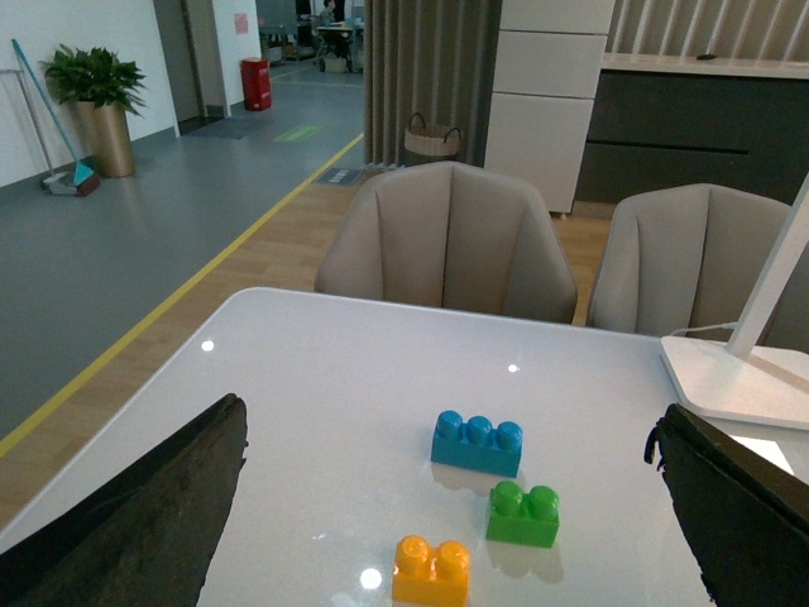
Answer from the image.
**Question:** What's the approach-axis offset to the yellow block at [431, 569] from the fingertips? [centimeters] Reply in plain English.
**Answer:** Moving straight along its axis, the tool tip reaches the level of the yellow block at [431, 569] after 16.5 cm.

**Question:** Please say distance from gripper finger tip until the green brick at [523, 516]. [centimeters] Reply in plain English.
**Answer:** The separation between the fingertips and the green brick at [523, 516] measures 39.8 cm.

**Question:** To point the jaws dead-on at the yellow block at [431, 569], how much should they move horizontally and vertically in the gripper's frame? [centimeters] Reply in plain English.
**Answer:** In the tool frame, pointing the fingers straight at the yellow block at [431, 569] calls for a shift of 1.4 cm to the right and 30.9 cm down.

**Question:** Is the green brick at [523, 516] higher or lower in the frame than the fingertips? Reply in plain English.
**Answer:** In the frame, the green brick at [523, 516] appears lower than the fingertips.

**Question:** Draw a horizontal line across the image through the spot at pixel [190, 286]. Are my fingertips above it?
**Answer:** No.

